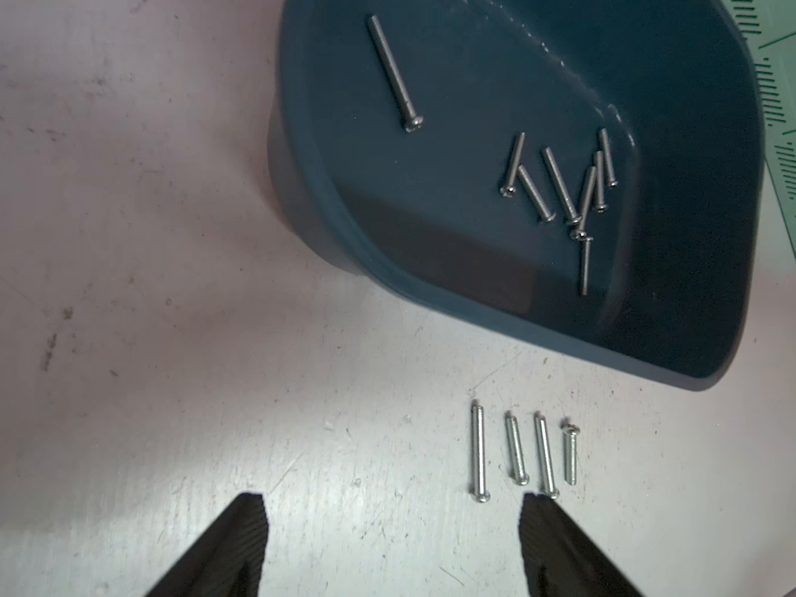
> How far forward is the screw at <409, 118>, measured from the fingertips along where the gripper points?
4.5 inches
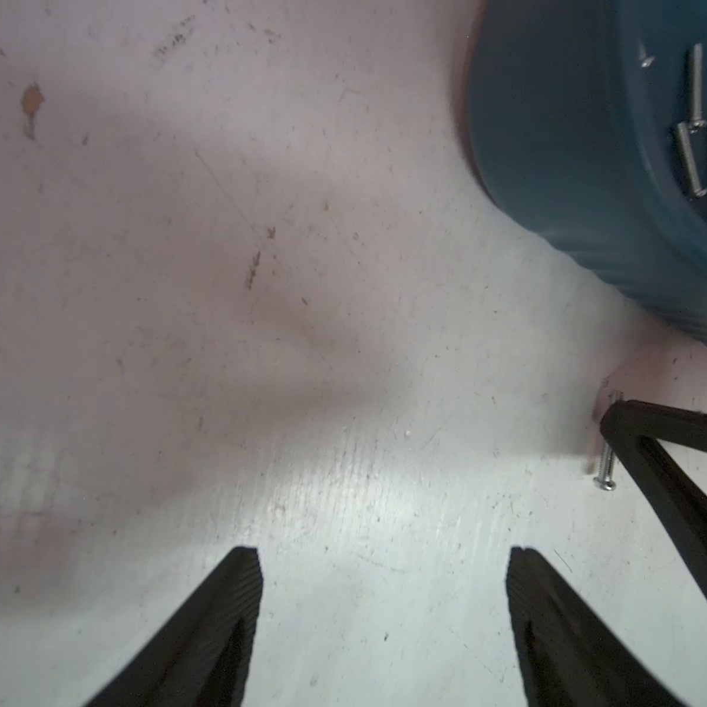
> How far forward is the screw at <699, 190>, measured from the fingertips along where the gripper points?
5.3 inches
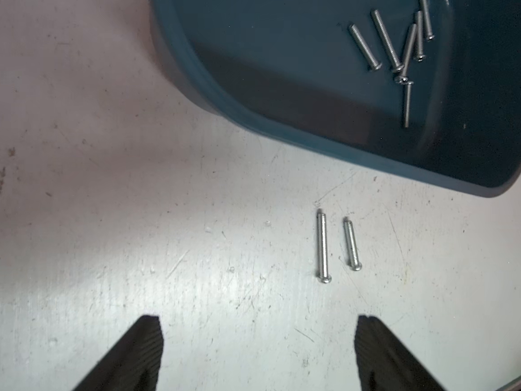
> How far forward is the screw at <376, 63>, measured from the fingertips along where the gripper points?
5.7 inches
